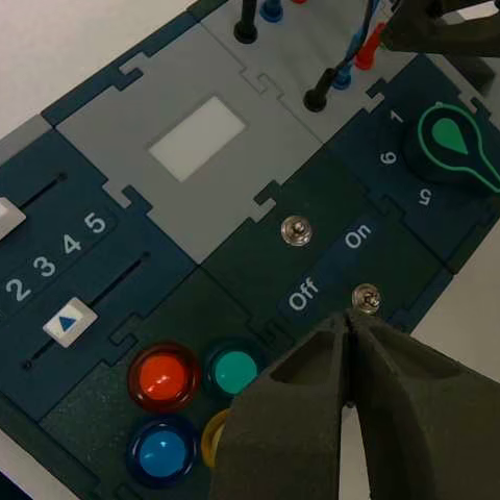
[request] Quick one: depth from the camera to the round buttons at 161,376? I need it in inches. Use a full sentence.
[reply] Looking through the camera, the round buttons at 161,376 are about 8.2 in away.
